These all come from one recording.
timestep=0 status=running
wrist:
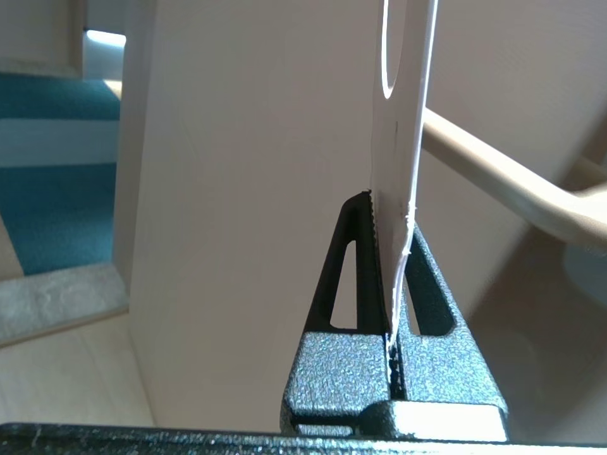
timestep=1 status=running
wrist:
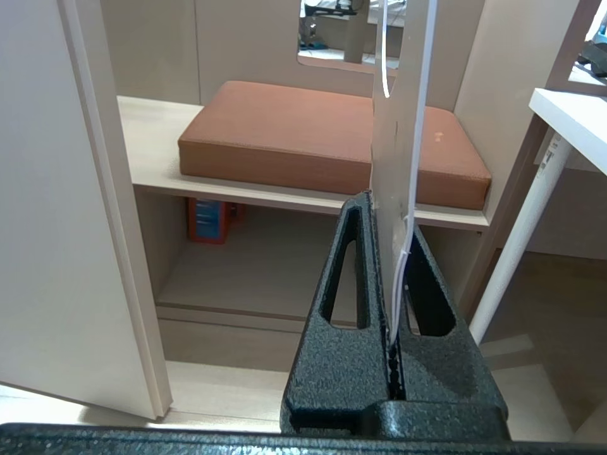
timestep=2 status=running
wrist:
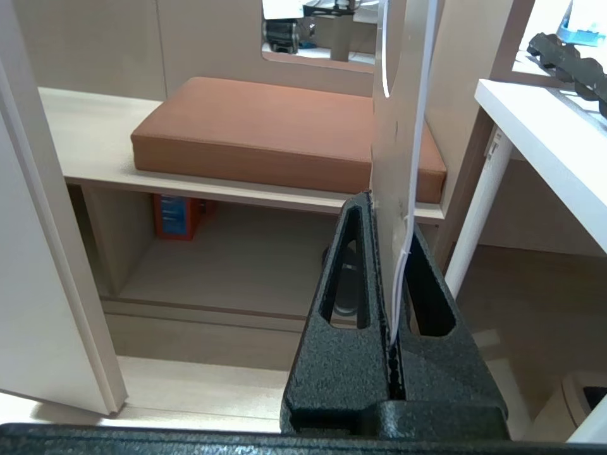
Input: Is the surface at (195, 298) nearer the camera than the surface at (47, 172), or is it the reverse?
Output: the surface at (47, 172)
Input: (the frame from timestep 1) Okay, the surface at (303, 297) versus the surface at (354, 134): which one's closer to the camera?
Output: the surface at (354, 134)
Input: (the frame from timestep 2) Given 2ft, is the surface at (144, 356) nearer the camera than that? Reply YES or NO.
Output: NO
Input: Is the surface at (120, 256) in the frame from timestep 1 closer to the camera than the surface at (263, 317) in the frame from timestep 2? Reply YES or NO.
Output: YES
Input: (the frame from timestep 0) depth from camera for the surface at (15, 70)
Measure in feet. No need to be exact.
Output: roughly 8ft
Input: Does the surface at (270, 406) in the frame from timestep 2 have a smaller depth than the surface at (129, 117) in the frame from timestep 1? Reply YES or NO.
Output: YES
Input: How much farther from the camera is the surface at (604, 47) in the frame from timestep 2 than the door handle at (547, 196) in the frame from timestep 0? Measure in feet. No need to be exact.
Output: 3ft
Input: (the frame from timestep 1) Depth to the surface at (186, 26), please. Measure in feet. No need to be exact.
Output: roughly 4ft
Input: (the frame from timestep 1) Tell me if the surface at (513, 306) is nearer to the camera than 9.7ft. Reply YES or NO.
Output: YES
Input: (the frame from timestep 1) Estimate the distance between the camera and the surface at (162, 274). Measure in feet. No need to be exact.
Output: roughly 4ft
